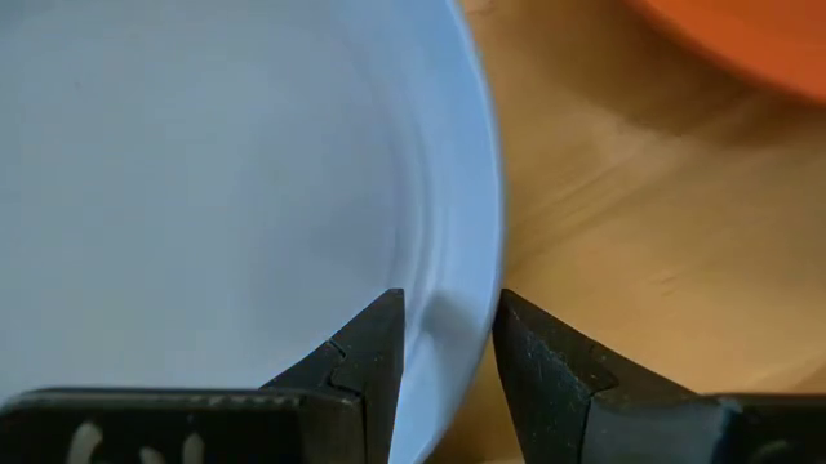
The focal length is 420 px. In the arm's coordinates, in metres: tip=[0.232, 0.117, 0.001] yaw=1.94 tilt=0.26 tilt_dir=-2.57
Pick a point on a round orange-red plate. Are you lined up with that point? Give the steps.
Round orange-red plate: at (762, 36)
Going straight down, the gripper lands at: (454, 308)
Error right in the image ≈ 0.066 m
Error up in the image ≈ 0.063 m
Image right, in the arm's axes = (cos(yaw), sin(yaw)) = (cos(1.94), sin(1.94)) = (-0.361, 0.933)
Image up, in the arm's axes = (-sin(yaw), cos(yaw)) = (-0.933, -0.361)
Move = error right · image right + error up · image up = 0.066 · (-0.361, 0.933) + 0.063 · (-0.933, -0.361) = (-0.083, 0.039) m
New position = tip + move = (0.232, 0.117) + (-0.083, 0.039) = (0.149, 0.156) m
Length of the move = √((-0.083)² + 0.039²) = 0.092 m
Lined up (within 0.02 m)? 0.092 ≥ 0.02, so no
